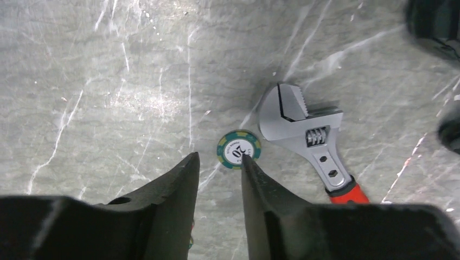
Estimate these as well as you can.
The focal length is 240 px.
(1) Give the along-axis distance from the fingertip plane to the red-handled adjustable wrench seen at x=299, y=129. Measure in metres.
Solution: 0.041 m.
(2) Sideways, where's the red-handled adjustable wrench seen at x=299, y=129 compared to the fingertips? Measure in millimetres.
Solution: 63 mm right.
